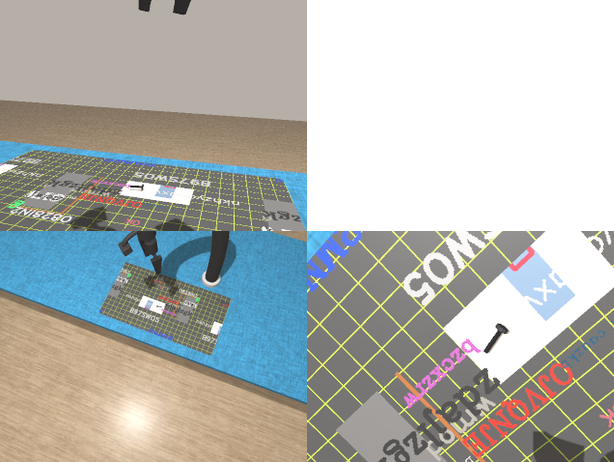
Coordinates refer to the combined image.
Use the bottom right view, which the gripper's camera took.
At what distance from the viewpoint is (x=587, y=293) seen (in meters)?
0.377

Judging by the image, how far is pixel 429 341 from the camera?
407mm

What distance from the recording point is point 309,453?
1.483 ft

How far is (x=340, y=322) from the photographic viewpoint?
41.6cm

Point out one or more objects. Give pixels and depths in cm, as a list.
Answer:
- bolt (499, 330): 38.6 cm

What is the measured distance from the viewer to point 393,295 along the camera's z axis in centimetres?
40.3

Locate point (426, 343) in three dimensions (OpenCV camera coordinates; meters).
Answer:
(-0.026, -0.002, 0.408)

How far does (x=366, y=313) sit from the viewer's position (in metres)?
0.410

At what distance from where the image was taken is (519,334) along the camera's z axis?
0.394 metres

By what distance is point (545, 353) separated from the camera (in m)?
0.394
